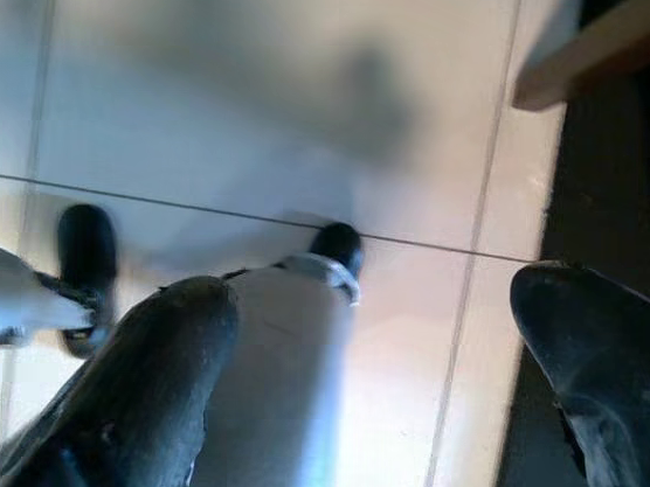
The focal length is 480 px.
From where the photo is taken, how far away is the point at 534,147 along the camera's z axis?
594 millimetres

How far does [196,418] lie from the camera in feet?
0.25

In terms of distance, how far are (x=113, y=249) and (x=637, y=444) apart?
0.61 m

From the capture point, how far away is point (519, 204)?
596 millimetres

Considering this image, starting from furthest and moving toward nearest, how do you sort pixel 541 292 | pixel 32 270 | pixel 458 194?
pixel 458 194 > pixel 32 270 > pixel 541 292

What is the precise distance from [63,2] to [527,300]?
2.190 ft

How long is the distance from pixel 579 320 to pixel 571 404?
0.01 m

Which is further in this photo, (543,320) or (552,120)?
(552,120)

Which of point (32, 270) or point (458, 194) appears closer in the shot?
point (32, 270)

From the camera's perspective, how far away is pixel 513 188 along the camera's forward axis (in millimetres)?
595

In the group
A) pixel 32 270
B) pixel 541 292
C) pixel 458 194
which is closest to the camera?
pixel 541 292

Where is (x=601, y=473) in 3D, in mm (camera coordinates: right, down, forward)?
(42, 35, 71)

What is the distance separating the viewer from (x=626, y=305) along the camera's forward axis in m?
0.07

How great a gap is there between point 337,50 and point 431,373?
0.43 metres

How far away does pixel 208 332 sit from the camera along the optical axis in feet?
0.28

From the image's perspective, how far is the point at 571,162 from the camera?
594 mm

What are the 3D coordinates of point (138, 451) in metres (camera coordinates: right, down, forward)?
(-0.024, 0.027, 0.062)

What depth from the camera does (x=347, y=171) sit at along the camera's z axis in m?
0.59

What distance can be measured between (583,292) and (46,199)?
2.117ft

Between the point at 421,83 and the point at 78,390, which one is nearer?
the point at 78,390

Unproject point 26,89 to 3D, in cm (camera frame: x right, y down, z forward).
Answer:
(-36.0, -18.6, 57.8)

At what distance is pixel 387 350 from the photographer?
2.020ft

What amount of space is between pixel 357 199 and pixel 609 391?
1.720 feet
